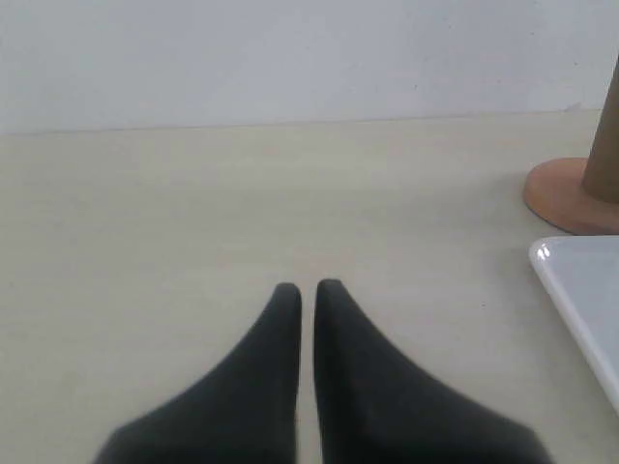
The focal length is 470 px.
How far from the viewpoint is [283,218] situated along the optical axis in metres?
0.48

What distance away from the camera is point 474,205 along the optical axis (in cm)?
48.2

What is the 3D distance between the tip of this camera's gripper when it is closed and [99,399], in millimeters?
251

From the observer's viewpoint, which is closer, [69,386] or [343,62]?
[69,386]

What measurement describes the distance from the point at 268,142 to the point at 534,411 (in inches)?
17.64

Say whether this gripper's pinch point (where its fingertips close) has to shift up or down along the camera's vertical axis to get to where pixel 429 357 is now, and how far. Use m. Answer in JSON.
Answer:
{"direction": "down", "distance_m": 0.068}

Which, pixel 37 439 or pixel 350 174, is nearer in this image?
pixel 37 439

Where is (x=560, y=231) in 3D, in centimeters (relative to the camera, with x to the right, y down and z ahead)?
(23.2, 1.9, 44.1)

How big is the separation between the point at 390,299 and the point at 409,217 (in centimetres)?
11.9

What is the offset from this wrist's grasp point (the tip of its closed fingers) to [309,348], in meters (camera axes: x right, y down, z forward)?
(-0.001, 0.004, 0.004)

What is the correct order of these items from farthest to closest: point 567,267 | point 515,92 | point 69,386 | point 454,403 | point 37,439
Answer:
point 515,92 → point 567,267 → point 69,386 → point 37,439 → point 454,403

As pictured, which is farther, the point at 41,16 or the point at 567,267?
the point at 41,16

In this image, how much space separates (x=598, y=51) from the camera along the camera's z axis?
2.071ft

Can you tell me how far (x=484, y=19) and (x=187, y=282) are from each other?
48.9 cm

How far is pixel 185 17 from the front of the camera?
0.60 meters

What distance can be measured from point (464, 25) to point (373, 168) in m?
0.23

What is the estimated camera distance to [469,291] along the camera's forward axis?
0.38 m

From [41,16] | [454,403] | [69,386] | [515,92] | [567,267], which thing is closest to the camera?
[454,403]

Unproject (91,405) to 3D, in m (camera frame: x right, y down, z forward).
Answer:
(-0.138, 0.124, 0.307)

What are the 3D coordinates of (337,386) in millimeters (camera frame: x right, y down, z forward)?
(5, 28, 77)

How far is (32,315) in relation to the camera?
1.241ft

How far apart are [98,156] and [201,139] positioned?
13.3 cm

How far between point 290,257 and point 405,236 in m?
0.11

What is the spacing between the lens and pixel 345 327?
3.56 inches

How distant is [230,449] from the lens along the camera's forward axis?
0.165ft

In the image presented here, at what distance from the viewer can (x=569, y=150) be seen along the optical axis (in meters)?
0.57

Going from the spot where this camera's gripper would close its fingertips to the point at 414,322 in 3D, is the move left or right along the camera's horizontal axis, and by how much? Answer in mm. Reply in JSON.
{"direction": "right", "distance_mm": 77}
